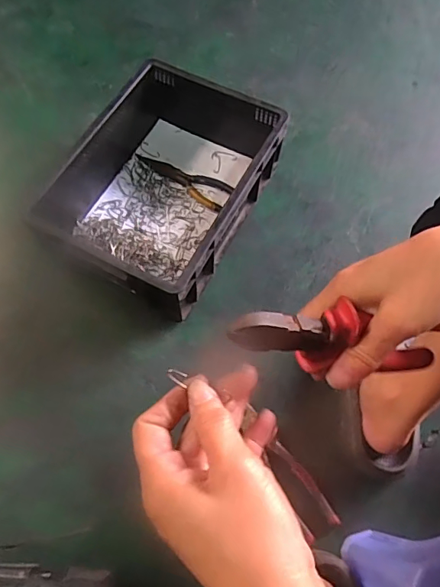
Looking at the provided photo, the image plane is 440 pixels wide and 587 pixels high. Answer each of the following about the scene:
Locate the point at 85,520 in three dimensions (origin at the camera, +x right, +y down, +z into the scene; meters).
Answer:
(-0.162, 0.272, 0.560)

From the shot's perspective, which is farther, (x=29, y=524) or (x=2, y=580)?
(x=29, y=524)

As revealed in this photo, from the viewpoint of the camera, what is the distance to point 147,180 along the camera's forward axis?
767mm

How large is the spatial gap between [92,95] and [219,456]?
800 millimetres

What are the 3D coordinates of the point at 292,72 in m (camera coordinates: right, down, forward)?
(0.133, -0.402, 0.850)

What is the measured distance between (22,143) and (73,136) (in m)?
0.088

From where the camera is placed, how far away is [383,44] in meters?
0.911

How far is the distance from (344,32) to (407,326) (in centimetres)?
85.9

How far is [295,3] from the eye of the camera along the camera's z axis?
0.962m

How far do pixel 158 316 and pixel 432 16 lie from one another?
0.886 meters

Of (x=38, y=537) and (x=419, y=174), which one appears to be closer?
(x=38, y=537)

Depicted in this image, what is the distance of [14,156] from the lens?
79.8 centimetres

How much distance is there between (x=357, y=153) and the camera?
80.2 centimetres

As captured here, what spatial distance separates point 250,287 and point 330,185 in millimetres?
237

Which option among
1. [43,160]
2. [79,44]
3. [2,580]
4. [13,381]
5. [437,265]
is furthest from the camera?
[79,44]

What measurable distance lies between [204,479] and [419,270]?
15.8 cm

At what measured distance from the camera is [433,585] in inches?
16.40

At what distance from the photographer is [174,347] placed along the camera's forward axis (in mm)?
642

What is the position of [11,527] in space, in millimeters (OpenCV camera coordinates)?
(-249, 278, 558)

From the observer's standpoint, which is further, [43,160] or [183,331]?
[43,160]

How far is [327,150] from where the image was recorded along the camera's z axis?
801 mm

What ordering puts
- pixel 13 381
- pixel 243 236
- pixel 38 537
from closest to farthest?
pixel 38 537 → pixel 13 381 → pixel 243 236

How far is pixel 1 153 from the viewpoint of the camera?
797 mm
